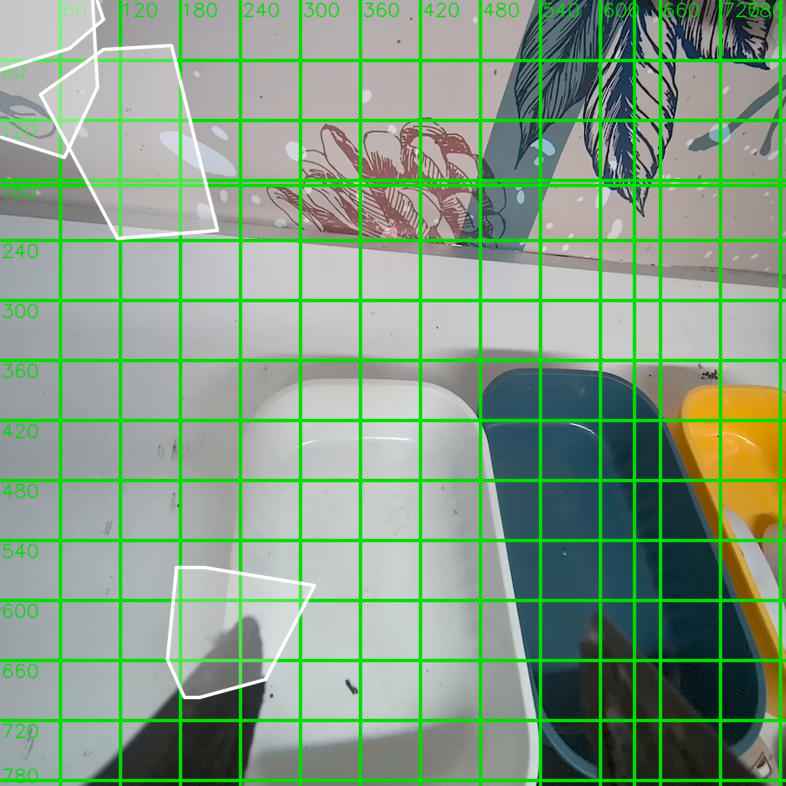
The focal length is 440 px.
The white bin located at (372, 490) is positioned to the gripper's left.
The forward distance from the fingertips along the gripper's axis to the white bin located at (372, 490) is 21 cm.
